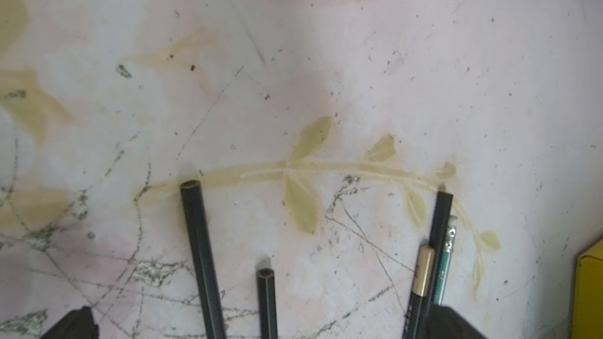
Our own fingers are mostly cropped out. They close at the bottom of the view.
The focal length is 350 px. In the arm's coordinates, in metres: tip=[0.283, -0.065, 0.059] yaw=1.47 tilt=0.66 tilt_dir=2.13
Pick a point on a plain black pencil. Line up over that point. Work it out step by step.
Plain black pencil: at (265, 274)
Spot straight below the gripper: (206, 272)
Gap right in the image ~ 0.026 m
Gap up in the image ~ -0.008 m
Image right, in the arm's axes = (cos(yaw), sin(yaw)) = (cos(1.47), sin(1.47)) = (0.101, 0.995)
Image up, in the arm's axes = (-sin(yaw), cos(yaw)) = (-0.995, 0.101)
Move = gap right * image right + gap up * image up = 0.026 * (0.101, 0.995) + (-0.008) * (-0.995, 0.101) = (0.011, 0.025) m
Target = tip + move = (0.283, -0.065) + (0.011, 0.025) = (0.294, -0.040) m
Distance to move = sqrt(0.011**2 + 0.025**2) = 0.027 m
Lined up already (within 0.02 m)? 0.027 >= 0.02, so no
